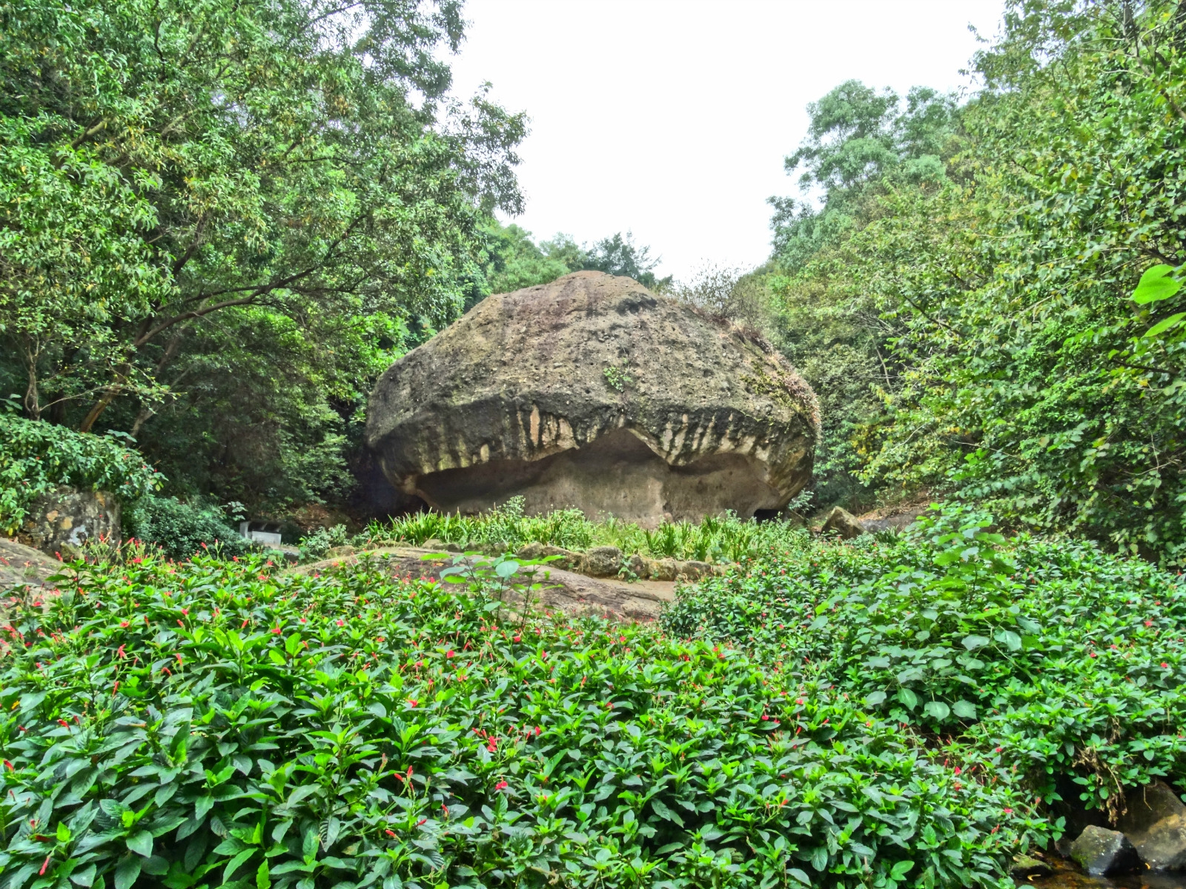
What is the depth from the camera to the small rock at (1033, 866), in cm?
339.6
